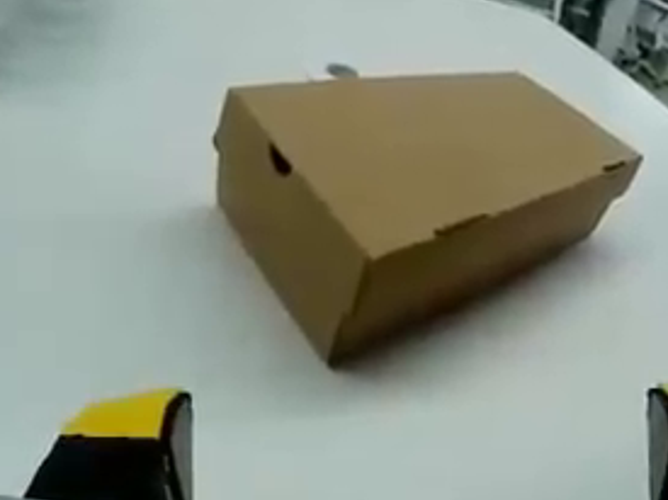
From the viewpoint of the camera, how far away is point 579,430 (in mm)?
272

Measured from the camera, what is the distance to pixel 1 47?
0.451 meters

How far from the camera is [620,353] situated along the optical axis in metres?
0.324

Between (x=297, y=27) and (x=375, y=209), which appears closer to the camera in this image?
(x=375, y=209)

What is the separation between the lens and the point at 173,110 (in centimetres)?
43.7

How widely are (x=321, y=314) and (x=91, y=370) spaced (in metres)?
0.128

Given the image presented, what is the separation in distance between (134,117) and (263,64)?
0.186 meters

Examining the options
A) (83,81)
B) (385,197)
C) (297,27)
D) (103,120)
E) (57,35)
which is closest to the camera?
(385,197)

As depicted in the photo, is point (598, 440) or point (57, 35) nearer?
point (598, 440)

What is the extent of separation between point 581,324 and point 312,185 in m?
0.229

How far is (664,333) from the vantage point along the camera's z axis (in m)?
0.346

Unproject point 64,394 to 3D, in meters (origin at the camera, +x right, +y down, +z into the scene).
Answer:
(-0.139, 0.077, 0.231)

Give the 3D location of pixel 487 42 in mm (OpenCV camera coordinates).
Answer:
(261, -360, 813)

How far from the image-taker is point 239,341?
0.283 meters

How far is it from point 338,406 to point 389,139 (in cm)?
15.4

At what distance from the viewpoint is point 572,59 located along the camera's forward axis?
0.885 m

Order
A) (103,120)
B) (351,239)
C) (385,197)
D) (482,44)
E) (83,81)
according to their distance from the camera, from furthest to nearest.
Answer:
(482,44), (83,81), (103,120), (385,197), (351,239)

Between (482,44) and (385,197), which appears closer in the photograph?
(385,197)

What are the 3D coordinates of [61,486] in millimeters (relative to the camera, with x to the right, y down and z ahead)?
(-51, 45, 78)

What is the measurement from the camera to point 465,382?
0.952 feet

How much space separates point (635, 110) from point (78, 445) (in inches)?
35.72

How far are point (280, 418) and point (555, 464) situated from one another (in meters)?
0.151

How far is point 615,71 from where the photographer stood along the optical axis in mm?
921
